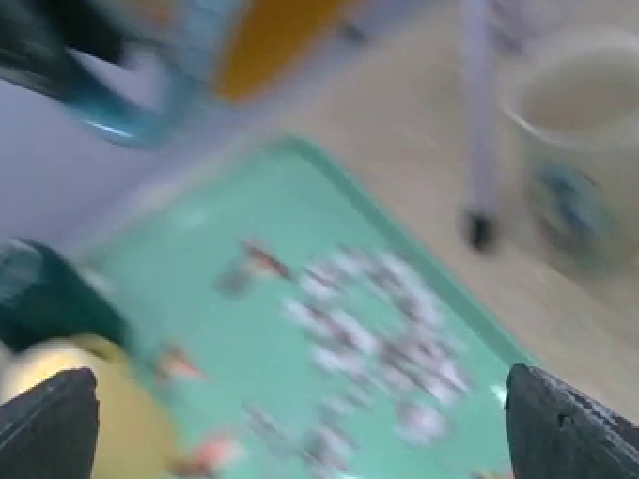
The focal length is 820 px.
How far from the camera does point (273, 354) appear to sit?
0.586m

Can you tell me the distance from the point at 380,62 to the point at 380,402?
36.5 cm

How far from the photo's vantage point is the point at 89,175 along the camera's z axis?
0.772 m

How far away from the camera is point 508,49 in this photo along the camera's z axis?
736 mm

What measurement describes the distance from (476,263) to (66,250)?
1.308ft

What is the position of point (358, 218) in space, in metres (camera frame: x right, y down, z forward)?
(0.030, -0.016, 0.650)

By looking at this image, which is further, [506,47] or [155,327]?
[506,47]

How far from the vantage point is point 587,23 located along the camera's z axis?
0.729 meters

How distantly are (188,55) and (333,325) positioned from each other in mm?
434

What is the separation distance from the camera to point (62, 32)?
21.9 cm

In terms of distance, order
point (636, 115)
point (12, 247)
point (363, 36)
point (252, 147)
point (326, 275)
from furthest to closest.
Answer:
point (363, 36), point (252, 147), point (326, 275), point (12, 247), point (636, 115)

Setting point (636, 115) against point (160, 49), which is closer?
point (160, 49)

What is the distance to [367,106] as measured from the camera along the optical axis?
2.438 ft

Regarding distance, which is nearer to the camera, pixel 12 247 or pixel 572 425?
pixel 572 425

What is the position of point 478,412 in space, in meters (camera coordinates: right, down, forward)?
(0.100, 0.109, 0.511)

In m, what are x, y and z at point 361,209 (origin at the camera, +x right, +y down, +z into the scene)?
(0.033, -0.023, 0.654)

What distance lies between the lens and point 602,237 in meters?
0.514

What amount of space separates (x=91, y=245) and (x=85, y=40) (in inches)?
20.42

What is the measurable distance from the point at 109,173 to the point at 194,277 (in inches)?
7.21

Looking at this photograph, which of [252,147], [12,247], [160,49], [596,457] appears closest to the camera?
[596,457]

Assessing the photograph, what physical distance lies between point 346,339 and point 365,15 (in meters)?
0.402

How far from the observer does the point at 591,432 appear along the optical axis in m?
0.107

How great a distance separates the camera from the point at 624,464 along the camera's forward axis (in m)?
0.096
